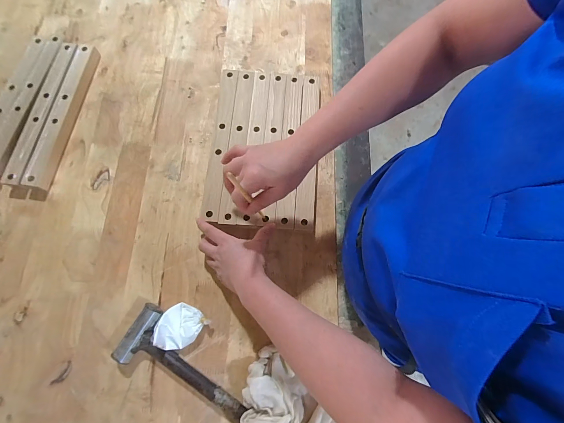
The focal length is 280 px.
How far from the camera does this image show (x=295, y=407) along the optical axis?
0.379 m

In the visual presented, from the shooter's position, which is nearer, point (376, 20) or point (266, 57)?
point (266, 57)

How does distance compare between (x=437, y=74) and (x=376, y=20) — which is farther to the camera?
(x=376, y=20)

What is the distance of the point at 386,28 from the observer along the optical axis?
1.696 metres

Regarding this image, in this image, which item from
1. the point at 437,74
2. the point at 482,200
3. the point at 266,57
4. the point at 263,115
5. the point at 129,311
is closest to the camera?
the point at 482,200

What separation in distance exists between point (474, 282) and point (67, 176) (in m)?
0.634

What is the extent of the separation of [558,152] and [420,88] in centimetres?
21.2

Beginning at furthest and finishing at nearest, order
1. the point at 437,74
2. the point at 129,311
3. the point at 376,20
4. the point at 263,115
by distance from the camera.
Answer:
the point at 376,20, the point at 263,115, the point at 129,311, the point at 437,74

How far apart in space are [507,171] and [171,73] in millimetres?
616

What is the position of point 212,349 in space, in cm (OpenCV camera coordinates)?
(-10.9, 21.6, 44.6)

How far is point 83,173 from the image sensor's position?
1.737 ft

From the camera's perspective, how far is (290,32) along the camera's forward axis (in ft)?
2.067

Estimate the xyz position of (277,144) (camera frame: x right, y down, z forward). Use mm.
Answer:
(-5, -87, 369)

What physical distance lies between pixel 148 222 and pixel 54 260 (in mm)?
165

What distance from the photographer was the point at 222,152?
0.519 metres

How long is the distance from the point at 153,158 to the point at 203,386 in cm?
39.7

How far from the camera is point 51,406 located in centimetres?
42.2

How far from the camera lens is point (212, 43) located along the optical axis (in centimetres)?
61.4

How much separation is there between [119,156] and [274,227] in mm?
331

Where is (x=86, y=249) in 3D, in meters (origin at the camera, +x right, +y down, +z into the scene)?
(-0.336, 0.065, 0.490)

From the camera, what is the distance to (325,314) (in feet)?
1.513

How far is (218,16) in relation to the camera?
63.3 centimetres

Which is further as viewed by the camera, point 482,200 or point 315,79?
point 315,79
